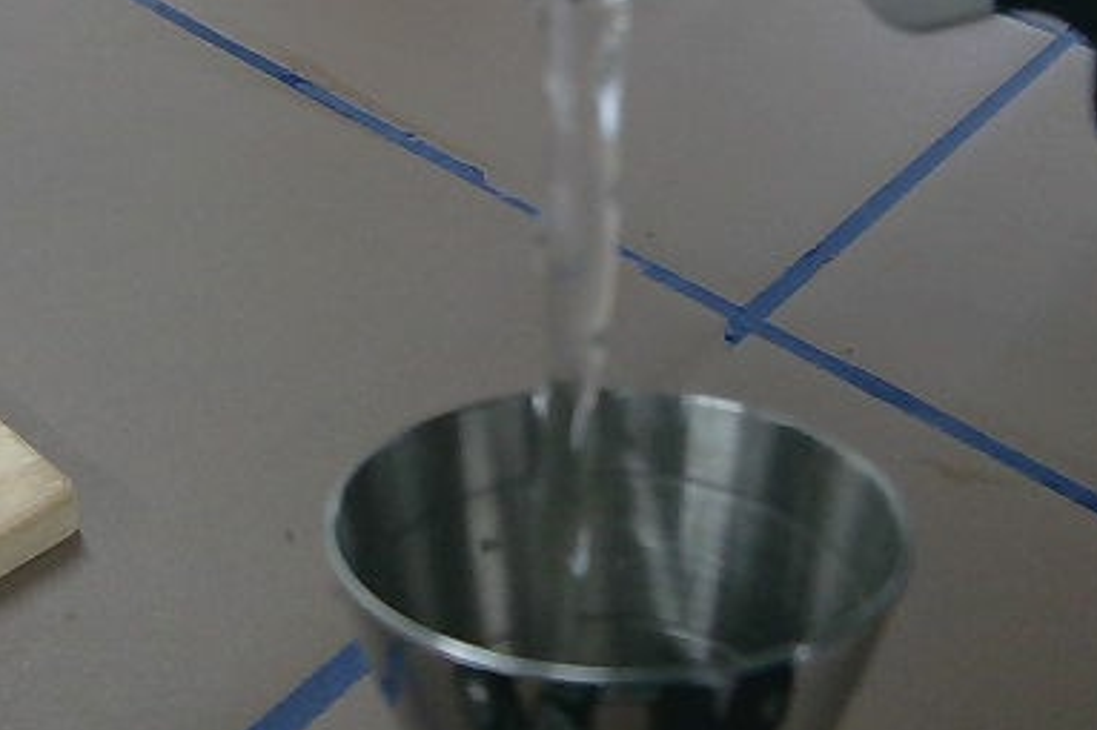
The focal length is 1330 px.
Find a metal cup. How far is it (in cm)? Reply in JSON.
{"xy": [620, 634], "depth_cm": 13.2}
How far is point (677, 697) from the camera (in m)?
0.096
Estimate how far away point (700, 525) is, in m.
0.131
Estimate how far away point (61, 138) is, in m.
0.552
